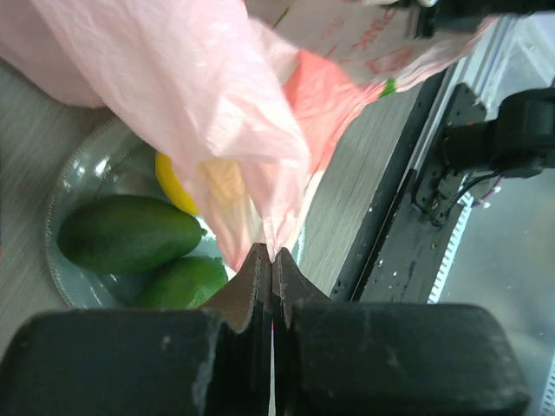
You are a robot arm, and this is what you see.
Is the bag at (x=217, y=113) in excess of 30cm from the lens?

no

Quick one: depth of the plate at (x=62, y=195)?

approx. 25.0cm

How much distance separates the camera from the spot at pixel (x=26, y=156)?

approx. 25.4cm

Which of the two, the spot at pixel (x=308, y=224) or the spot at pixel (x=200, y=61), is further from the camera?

the spot at pixel (x=308, y=224)

